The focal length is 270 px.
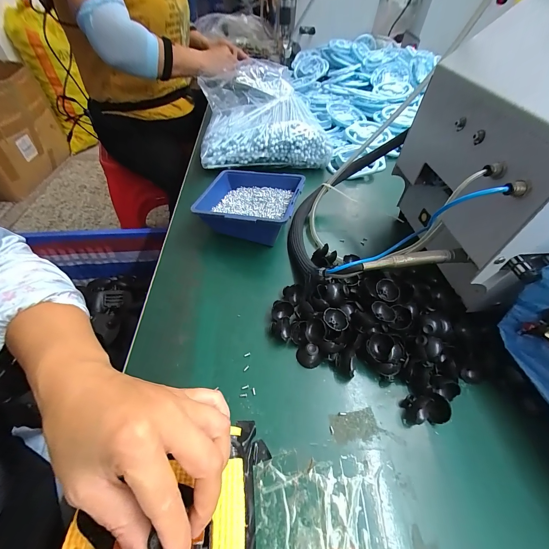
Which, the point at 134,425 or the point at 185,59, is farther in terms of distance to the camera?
the point at 185,59

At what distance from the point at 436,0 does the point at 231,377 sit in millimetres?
1542

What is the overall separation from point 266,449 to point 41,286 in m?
0.250

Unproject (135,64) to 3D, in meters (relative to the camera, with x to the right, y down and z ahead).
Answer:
(-0.334, -0.505, 0.656)

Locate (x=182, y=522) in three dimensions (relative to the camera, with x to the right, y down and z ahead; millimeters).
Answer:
(-51, 137, 150)

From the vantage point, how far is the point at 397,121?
2.266 ft

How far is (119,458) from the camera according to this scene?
0.143 metres

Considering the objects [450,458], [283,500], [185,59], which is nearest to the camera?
[283,500]

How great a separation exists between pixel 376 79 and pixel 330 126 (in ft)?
1.305

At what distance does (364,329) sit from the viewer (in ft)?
0.982

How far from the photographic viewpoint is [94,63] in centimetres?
78.5

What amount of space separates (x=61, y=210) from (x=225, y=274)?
77.72 inches

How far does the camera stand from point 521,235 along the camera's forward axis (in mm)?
234

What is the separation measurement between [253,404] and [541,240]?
0.987 feet

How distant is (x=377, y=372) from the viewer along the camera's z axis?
0.285 metres

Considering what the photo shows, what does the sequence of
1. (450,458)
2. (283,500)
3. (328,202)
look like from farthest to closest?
(328,202) → (450,458) → (283,500)

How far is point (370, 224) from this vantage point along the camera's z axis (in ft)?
1.584

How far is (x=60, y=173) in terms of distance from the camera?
2096 mm

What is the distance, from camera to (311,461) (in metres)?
0.235

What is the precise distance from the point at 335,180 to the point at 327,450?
391 millimetres

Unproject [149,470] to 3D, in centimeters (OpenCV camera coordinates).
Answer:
(-6.7, 10.4, 14.5)

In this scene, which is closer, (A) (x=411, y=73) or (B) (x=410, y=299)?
(B) (x=410, y=299)

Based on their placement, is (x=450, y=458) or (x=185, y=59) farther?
(x=185, y=59)
